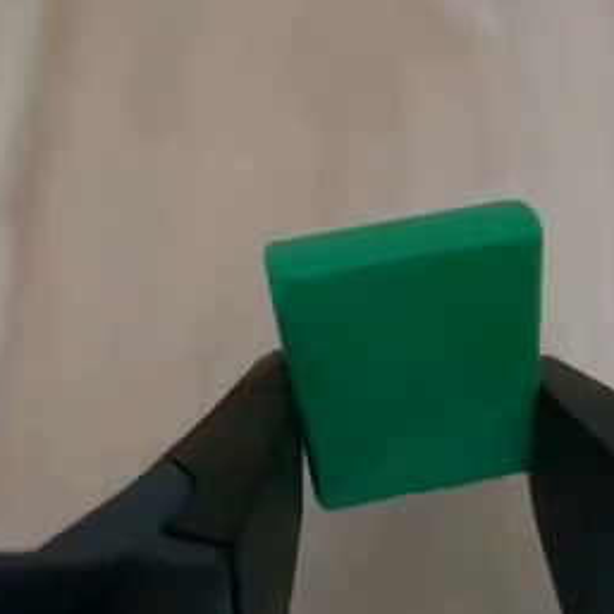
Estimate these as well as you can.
(1) Any idea how wide the green block is (m)?
Solution: Around 0.029 m, I'd say.
(2) Give me the range from the camera to the green block. (Unit: m)
Solution: Around 0.086 m.
